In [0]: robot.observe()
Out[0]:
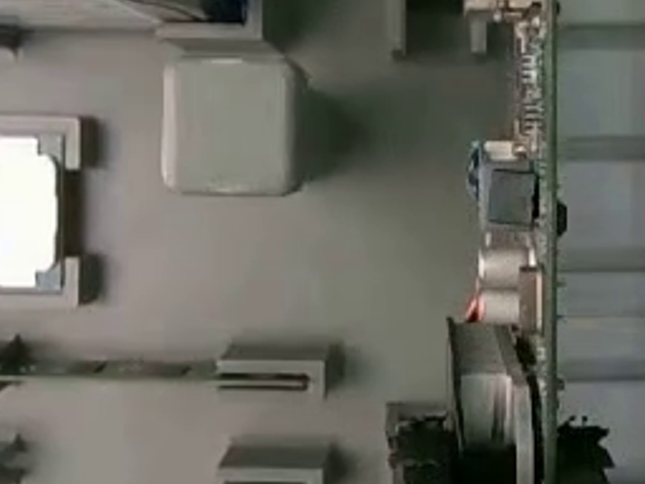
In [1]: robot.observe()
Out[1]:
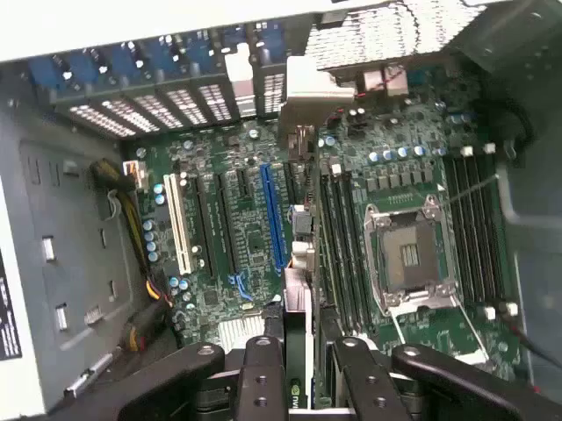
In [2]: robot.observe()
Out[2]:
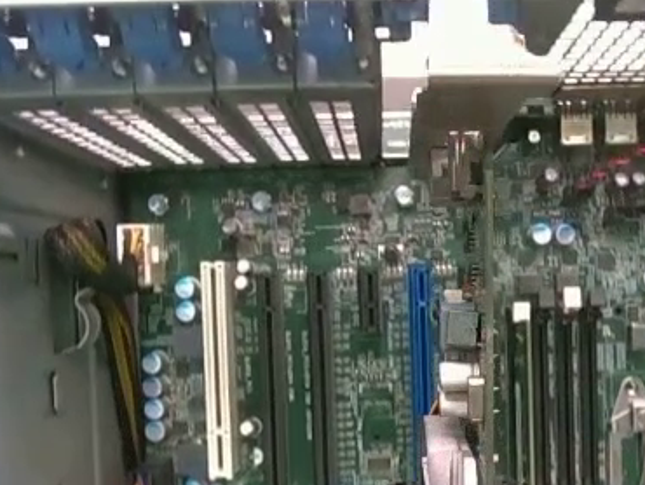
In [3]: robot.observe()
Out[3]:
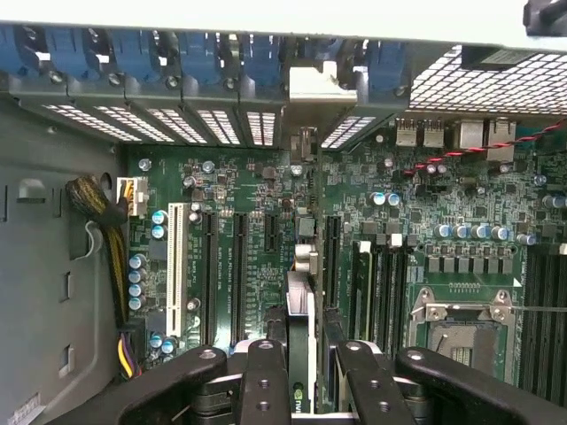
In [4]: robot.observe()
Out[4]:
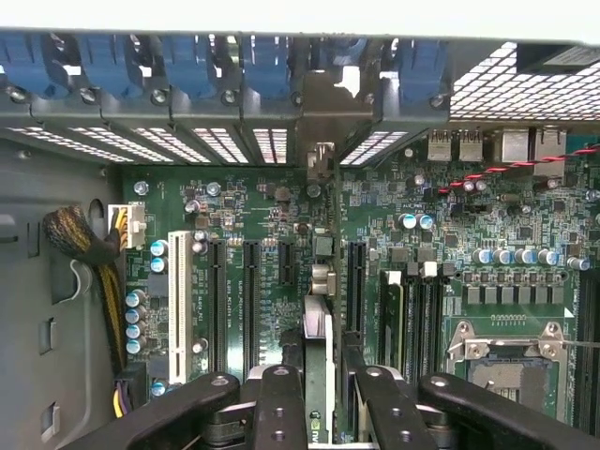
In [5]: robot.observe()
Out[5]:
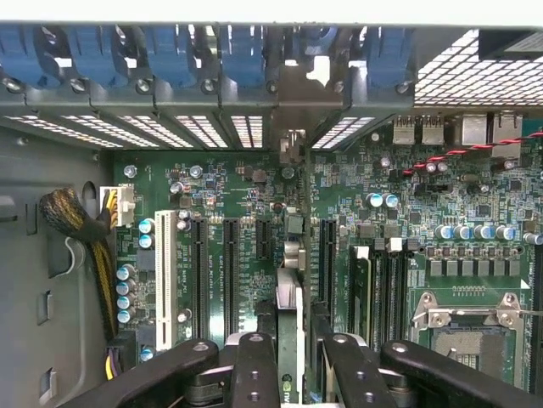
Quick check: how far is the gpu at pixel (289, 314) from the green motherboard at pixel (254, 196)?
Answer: 3.9 in.
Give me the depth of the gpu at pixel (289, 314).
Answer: 5.2 in.
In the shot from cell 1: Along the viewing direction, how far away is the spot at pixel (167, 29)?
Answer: 6.5 in.
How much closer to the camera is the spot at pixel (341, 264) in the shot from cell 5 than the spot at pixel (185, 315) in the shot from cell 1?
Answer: 3.8 in.
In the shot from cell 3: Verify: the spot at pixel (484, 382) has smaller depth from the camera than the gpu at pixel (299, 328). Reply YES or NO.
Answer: YES.
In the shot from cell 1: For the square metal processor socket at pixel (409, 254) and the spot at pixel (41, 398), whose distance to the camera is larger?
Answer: The square metal processor socket at pixel (409, 254).
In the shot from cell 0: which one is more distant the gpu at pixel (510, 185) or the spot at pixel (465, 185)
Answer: The spot at pixel (465, 185).
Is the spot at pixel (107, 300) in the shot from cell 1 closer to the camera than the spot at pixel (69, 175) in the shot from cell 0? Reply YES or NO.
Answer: YES.
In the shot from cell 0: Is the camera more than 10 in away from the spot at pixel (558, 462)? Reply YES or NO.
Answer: NO.
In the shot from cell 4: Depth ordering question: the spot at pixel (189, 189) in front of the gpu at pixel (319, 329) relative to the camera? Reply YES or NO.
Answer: NO.
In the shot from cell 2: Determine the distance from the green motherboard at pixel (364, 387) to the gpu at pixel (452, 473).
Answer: 5.7 in.
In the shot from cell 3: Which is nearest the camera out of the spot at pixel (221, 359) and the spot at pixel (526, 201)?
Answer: The spot at pixel (221, 359).
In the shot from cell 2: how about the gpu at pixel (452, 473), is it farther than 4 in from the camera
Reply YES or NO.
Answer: YES.
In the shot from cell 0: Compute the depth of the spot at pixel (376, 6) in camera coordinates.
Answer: 13.5 in.
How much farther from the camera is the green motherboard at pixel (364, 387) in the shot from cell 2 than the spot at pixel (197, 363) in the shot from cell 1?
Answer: 7.3 in.
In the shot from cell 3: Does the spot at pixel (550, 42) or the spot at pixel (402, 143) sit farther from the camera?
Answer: The spot at pixel (402, 143).
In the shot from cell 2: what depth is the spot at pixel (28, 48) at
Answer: 7.2 in.
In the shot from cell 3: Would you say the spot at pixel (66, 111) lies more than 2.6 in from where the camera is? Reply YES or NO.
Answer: YES.
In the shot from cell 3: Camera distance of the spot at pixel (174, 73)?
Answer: 4.8 in.
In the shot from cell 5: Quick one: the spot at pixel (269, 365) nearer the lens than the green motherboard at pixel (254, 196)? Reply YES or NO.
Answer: YES.
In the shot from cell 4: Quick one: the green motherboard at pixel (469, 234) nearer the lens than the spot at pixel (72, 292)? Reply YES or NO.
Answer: NO.
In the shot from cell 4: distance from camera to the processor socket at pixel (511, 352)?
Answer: 8.8 in.
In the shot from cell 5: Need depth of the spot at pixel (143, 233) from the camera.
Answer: 8.3 in.
